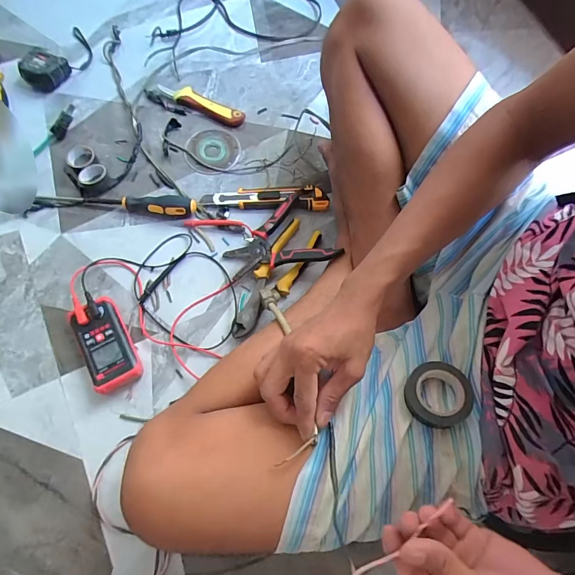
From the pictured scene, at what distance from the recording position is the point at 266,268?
1.739 ft

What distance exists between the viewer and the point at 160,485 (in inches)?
12.41

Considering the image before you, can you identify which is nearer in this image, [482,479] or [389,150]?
[482,479]

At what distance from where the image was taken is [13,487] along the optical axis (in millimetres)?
444

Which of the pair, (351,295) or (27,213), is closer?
(351,295)

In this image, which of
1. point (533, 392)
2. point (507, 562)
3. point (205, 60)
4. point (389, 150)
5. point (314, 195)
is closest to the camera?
point (507, 562)

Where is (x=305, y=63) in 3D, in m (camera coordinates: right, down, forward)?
(0.034, -0.419, 0.692)

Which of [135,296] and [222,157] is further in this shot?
[222,157]

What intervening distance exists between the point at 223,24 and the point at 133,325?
579 millimetres

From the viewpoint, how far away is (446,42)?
43.5 cm

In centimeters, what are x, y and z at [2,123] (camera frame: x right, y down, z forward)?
(-46.1, -26.5, 60.0)

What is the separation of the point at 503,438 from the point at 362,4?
469 mm

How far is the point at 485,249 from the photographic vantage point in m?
0.415

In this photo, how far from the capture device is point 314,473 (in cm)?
32.6

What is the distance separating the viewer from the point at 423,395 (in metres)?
0.370

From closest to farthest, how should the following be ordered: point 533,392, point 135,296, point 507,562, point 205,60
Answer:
1. point 507,562
2. point 533,392
3. point 135,296
4. point 205,60

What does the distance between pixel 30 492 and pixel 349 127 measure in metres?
0.584

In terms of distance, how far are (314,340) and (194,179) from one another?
39.9 centimetres

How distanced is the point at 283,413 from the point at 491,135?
317 millimetres

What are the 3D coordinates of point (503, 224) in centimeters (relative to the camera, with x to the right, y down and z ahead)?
(24.2, -7.0, 41.4)

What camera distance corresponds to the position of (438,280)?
0.428m

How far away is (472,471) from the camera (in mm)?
347
